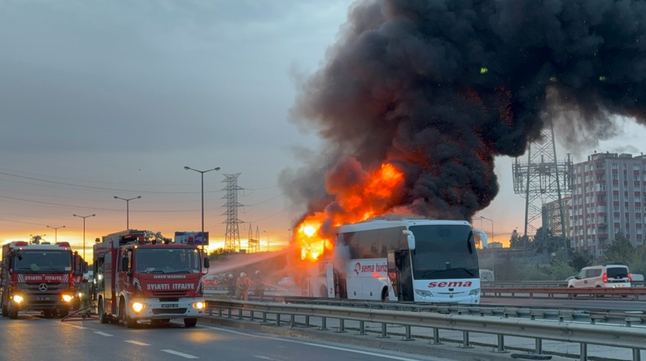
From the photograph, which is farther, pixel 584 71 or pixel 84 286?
pixel 584 71

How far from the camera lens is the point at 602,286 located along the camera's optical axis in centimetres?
4284

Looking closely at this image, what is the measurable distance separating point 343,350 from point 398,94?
24358 millimetres

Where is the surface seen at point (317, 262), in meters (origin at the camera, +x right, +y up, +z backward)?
(-0.22, -3.46, -33.97)

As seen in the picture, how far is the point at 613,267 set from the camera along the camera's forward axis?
43.6 meters

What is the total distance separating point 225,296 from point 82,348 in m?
25.4

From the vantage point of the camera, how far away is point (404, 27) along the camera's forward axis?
3903 cm

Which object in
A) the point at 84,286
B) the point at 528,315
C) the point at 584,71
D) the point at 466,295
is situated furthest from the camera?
the point at 584,71

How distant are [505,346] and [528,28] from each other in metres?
26.7

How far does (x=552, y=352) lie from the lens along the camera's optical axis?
14289 millimetres

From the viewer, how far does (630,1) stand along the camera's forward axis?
125 feet

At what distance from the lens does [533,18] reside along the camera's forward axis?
38.7 metres

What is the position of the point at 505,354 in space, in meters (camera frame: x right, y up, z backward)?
(3.21, -3.06, -14.12)

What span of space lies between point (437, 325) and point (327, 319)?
10.1 metres

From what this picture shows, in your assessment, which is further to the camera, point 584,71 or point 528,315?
point 584,71

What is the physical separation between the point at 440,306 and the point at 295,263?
50.0 ft

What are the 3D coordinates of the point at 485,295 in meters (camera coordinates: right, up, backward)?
(9.76, -6.94, -48.31)

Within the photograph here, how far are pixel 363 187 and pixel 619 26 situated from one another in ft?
47.3

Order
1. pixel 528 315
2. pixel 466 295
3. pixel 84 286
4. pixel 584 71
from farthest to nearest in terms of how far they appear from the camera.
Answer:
1. pixel 584 71
2. pixel 84 286
3. pixel 466 295
4. pixel 528 315

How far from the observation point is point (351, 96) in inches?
1613

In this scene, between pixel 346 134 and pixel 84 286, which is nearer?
pixel 84 286

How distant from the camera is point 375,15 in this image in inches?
1730

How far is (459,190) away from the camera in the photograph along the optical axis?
122 ft
